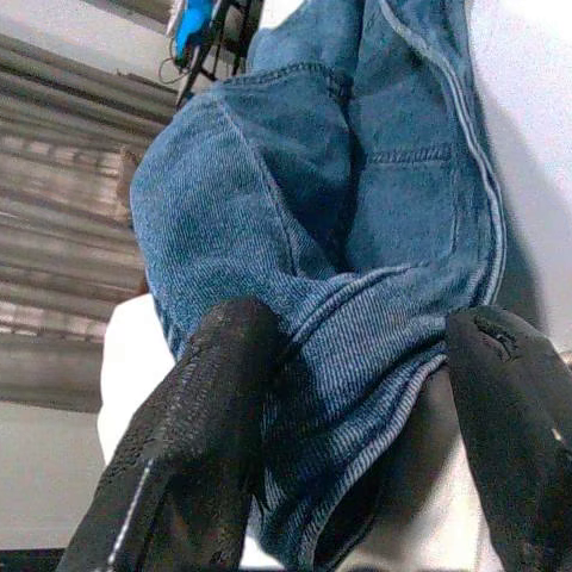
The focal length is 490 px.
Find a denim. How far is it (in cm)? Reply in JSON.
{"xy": [324, 187], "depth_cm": 19.7}
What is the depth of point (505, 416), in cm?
7.1
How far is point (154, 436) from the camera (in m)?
0.06
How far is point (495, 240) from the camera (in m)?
0.14
